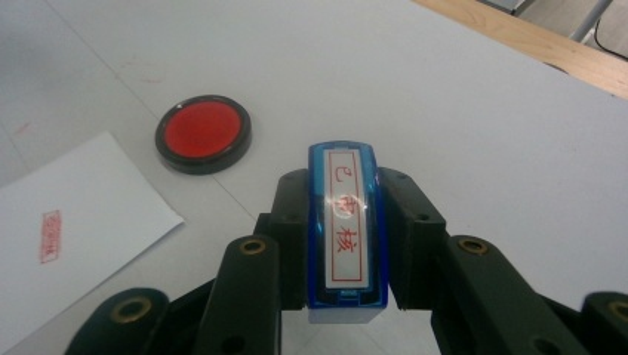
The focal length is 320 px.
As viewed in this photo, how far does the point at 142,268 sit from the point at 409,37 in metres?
0.308

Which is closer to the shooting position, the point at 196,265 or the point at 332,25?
the point at 196,265

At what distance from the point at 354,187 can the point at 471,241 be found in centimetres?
3.3

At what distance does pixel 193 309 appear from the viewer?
2.59 inches

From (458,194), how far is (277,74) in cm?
18.1

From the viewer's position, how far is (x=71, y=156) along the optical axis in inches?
9.21

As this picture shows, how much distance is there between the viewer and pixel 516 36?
0.355 m

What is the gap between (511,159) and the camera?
0.771 ft

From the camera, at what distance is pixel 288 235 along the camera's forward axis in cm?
7.7

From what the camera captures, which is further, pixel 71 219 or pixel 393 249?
pixel 71 219

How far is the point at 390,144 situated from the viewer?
0.794 feet

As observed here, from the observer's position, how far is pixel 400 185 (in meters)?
0.091

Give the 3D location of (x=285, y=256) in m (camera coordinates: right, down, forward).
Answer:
(-0.007, 0.019, 0.078)

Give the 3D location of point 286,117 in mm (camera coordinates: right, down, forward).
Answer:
(-21, -48, 258)

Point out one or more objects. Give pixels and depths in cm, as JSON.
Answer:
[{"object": "blue rectangular stamp", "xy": [348, 231], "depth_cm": 8.6}]

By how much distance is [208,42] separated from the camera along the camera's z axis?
316 millimetres

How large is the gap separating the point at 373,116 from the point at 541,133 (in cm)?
13.0

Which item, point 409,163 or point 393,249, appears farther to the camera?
point 409,163
